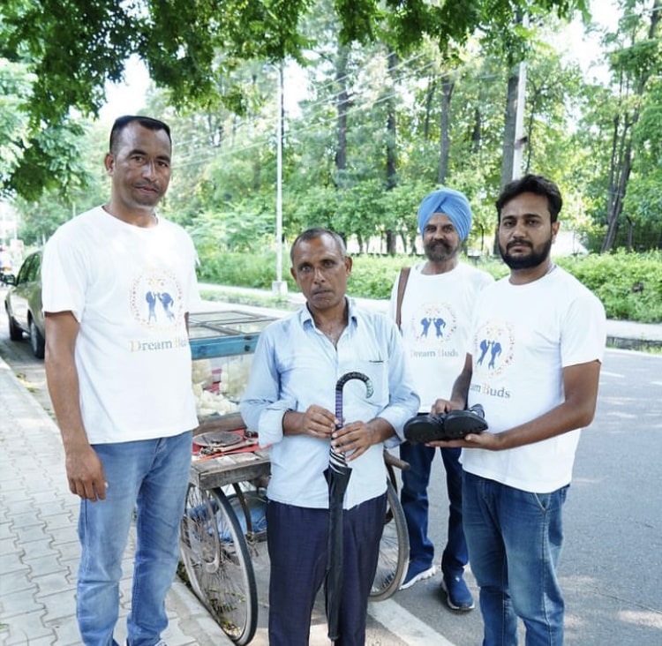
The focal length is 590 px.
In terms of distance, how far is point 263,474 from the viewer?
2.69 metres

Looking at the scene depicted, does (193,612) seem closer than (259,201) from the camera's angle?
Yes

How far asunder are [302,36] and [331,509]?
4.52 meters

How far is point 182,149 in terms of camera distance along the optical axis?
38531 mm

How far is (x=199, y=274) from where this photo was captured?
3269cm

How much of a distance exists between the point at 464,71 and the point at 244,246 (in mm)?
13844

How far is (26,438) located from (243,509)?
3.80 metres

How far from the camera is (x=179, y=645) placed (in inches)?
103

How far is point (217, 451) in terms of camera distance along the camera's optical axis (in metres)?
2.93

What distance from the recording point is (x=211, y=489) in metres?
2.72

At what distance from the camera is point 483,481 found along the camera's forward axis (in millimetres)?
2186

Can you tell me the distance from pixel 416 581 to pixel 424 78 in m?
27.5

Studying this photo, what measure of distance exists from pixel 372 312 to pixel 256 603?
144cm

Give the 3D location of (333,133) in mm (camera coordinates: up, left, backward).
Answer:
(9525, -111, -29453)

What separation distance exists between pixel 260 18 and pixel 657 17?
2156 cm

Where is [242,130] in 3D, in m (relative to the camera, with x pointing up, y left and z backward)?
(11.26, 5.18, -34.19)

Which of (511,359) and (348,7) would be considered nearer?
(511,359)

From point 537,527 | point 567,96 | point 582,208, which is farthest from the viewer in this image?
point 582,208

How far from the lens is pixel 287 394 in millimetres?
2150

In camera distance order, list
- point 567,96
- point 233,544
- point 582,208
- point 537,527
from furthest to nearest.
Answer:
1. point 582,208
2. point 567,96
3. point 233,544
4. point 537,527

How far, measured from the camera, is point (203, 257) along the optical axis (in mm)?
32125

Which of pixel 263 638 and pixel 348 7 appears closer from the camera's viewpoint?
pixel 263 638

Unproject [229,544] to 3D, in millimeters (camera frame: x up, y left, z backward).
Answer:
(-1086, 499, -2865)
